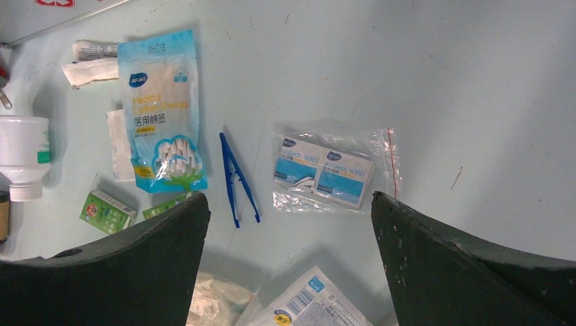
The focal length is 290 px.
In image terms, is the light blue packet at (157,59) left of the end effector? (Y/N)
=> Y
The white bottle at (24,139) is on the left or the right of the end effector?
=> left
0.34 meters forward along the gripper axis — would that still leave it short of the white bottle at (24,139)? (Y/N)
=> N
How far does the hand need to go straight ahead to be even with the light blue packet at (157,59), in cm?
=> 22.0
